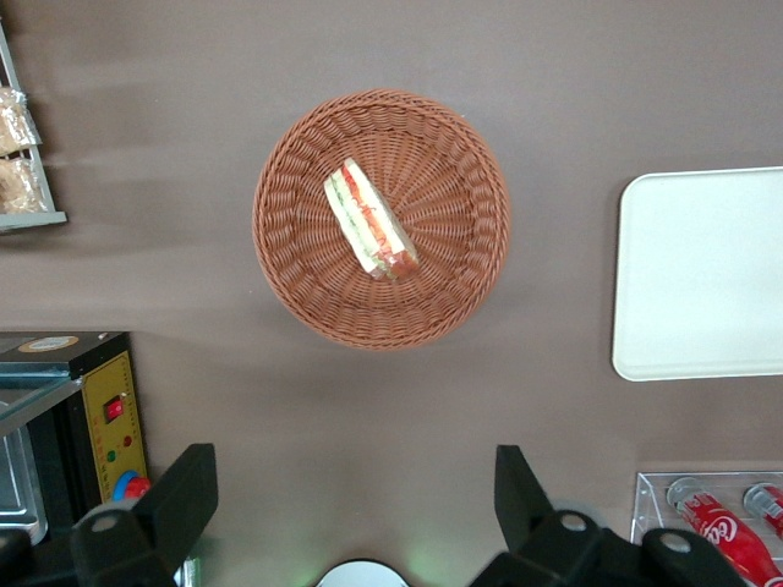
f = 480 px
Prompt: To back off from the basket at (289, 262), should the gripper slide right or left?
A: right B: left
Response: A: right

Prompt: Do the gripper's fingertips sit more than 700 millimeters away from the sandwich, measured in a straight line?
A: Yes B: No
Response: B: No

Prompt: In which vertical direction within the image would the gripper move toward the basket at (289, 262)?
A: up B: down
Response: A: up

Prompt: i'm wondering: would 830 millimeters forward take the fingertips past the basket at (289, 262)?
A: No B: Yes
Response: B: Yes

